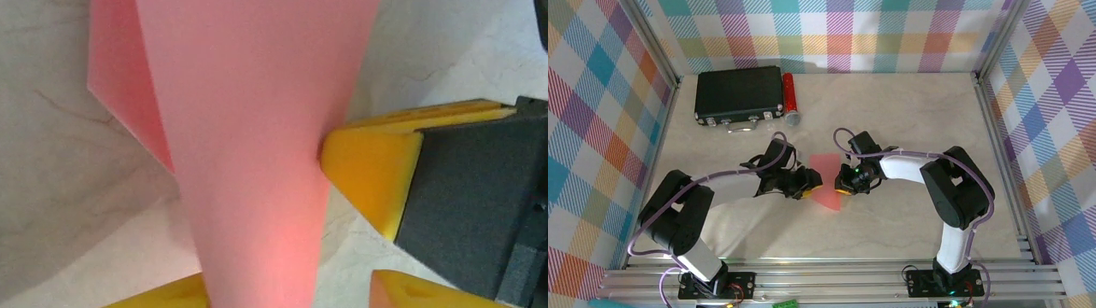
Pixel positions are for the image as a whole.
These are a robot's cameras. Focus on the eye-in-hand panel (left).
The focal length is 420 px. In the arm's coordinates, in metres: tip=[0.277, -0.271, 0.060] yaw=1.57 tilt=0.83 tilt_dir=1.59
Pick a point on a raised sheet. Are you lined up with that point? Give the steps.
Raised sheet: at (257, 88)
Where the gripper would land if it went straight down: (195, 222)
Offset right in the picture ~ 0.026 m
Offset up in the picture ~ 0.032 m
Picture right, in the arm's axes = (cos(yaw), sin(yaw)) = (cos(1.57), sin(1.57)) = (0.001, 1.000)
Picture up, in the arm's axes = (-sin(yaw), cos(yaw)) = (-1.000, 0.001)
Move = offset right * picture right + offset up * picture up = 0.026 * (0.001, 1.000) + 0.032 * (-1.000, 0.001) = (-0.032, 0.026) m
New position = tip + move = (0.277, -0.271) + (-0.032, 0.026) = (0.245, -0.245) m
Distance to move = sqrt((-0.032)**2 + 0.026**2) = 0.041 m
Lined up (within 0.02 m)? 0.041 >= 0.02, so no
